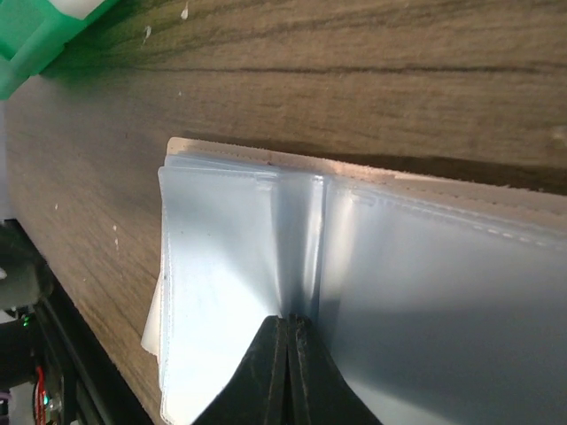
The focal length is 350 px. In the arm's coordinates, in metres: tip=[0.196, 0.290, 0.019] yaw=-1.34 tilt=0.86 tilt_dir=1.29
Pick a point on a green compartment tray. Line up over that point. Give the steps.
Green compartment tray: at (36, 27)
Spot straight below the gripper: (306, 329)
Error right in the picture ≈ -0.130 m
Error up in the picture ≈ 0.116 m
Picture right, in the arm's axes = (cos(yaw), sin(yaw)) = (cos(-1.34), sin(-1.34)) = (0.229, -0.973)
Picture up, in the arm's axes = (-sin(yaw), cos(yaw)) = (0.973, 0.229)
Move = error right × picture right + error up × picture up = -0.130 × (0.229, -0.973) + 0.116 × (0.973, 0.229) = (0.083, 0.153) m
Target = tip + move = (0.196, 0.290) + (0.083, 0.153) = (0.279, 0.443) m
Length of the move = √(0.083² + 0.153²) = 0.174 m
Lined up to begin with (within 0.02 m)? 0.174 ≥ 0.02, so no
